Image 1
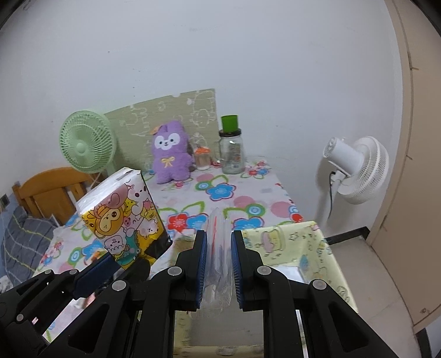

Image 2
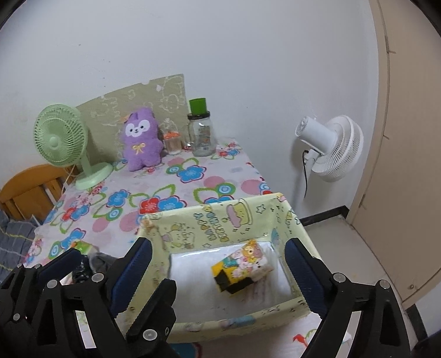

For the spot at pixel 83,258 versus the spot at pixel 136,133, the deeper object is the spot at pixel 136,133.
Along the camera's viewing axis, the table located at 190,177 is 481 millimeters out.
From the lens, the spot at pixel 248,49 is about 543 millimeters away.
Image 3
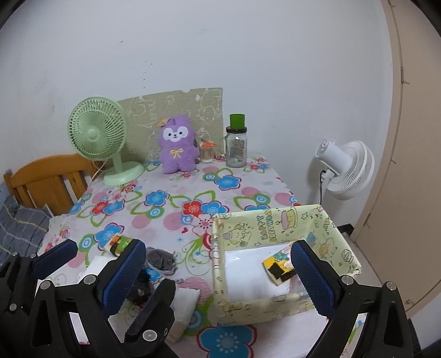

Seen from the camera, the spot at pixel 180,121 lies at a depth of 642 millimeters.
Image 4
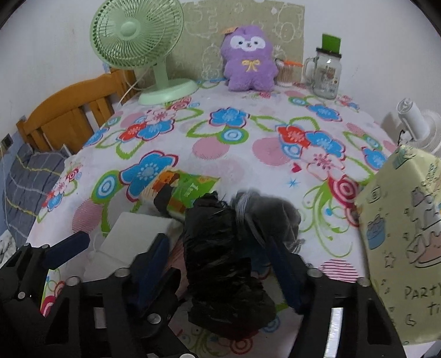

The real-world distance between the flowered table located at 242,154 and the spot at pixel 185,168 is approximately 78 millimeters.
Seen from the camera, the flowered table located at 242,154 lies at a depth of 240 millimeters.
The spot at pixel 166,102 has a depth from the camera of 405 millimeters.
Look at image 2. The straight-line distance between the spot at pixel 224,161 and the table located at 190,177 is 122 millimeters.
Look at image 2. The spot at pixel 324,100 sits 688 millimeters from the camera.
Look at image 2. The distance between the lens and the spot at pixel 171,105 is 613 millimeters.
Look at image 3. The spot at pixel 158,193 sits 515 millimeters from the camera.
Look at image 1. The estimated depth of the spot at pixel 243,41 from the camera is 509 millimeters.
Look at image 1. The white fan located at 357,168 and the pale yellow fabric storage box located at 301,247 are 515 millimeters apart.
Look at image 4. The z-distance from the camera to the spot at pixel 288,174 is 208 millimeters.
